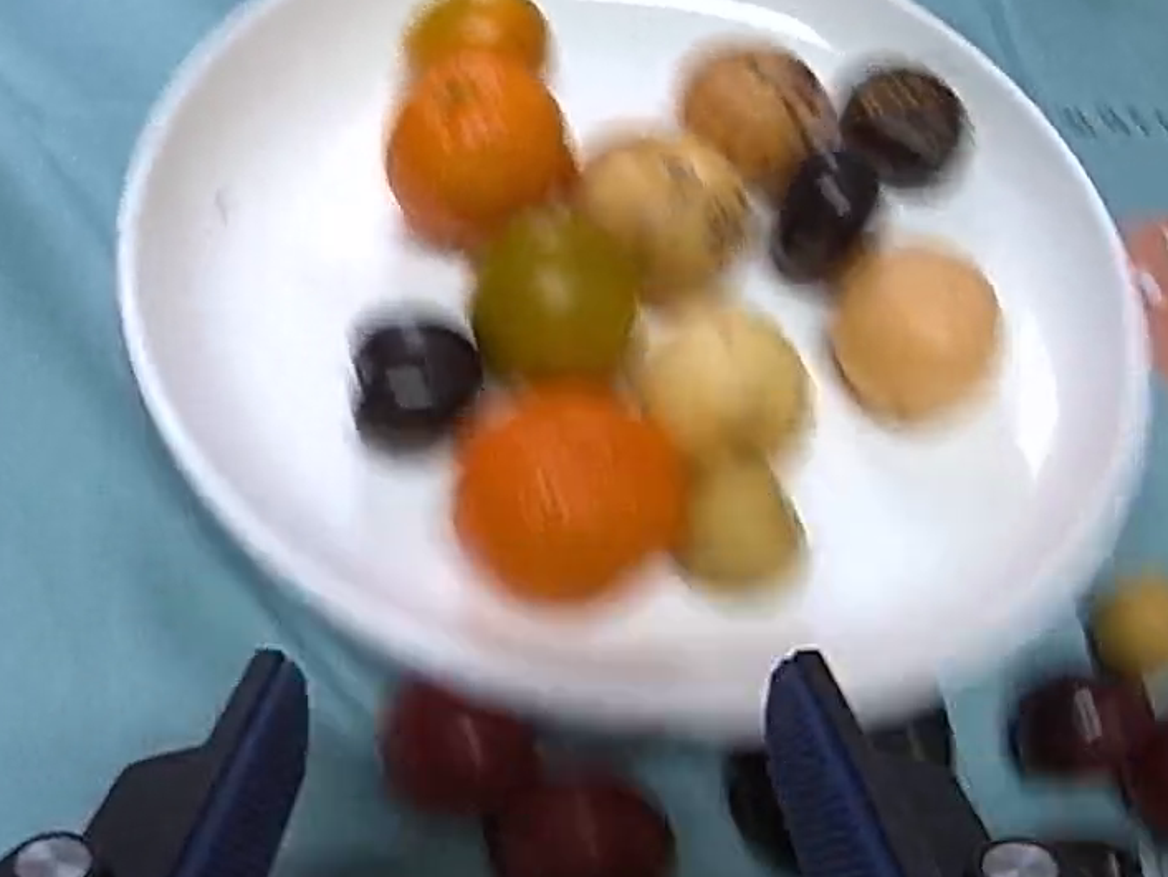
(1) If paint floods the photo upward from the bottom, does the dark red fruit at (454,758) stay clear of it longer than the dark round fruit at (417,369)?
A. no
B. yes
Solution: A.
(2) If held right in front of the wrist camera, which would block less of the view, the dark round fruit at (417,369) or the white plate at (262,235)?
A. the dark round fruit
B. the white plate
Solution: A.
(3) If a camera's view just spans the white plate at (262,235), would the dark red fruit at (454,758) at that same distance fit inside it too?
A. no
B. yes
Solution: B.
